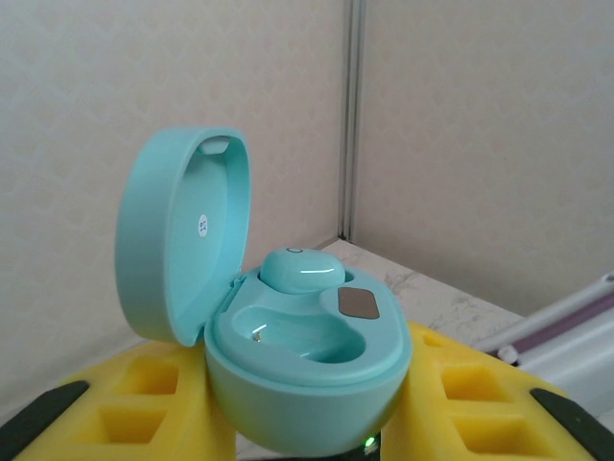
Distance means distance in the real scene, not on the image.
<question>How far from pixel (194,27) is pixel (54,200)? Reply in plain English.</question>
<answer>That's roughly 328mm.</answer>
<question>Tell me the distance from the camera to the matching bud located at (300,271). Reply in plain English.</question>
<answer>It's roughly 90mm from the lens.</answer>
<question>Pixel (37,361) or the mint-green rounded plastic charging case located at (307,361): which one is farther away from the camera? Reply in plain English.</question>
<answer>Pixel (37,361) is the farther one.</answer>
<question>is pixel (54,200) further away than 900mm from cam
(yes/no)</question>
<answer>no</answer>
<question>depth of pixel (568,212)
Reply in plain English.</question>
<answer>Maybe 676mm.</answer>
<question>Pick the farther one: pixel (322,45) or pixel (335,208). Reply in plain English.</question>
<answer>Pixel (335,208).</answer>
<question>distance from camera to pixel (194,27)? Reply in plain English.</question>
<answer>Estimated at 572mm.</answer>
